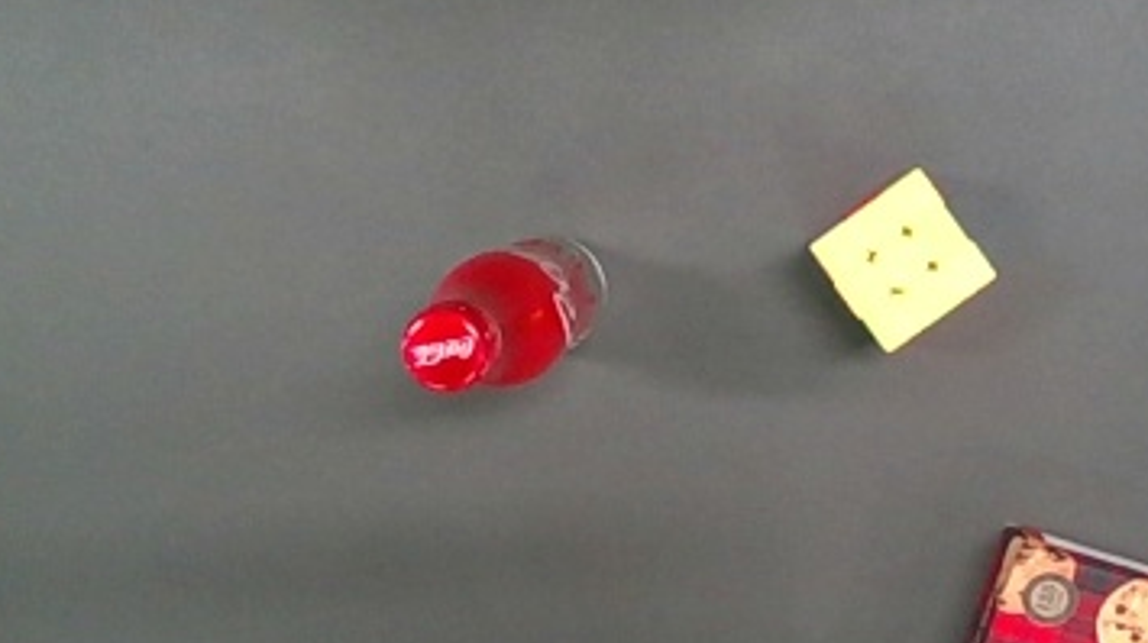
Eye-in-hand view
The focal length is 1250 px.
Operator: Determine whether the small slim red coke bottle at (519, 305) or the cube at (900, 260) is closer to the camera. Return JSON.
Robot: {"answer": "small slim red coke bottle"}
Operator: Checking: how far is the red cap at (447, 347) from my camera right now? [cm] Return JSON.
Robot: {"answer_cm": 39.6}
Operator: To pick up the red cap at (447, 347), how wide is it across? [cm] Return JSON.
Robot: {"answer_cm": 2.8}
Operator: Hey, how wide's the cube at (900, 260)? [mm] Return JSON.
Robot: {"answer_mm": 56}
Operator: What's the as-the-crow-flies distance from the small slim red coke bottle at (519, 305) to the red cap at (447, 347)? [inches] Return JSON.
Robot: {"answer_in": 1.7}
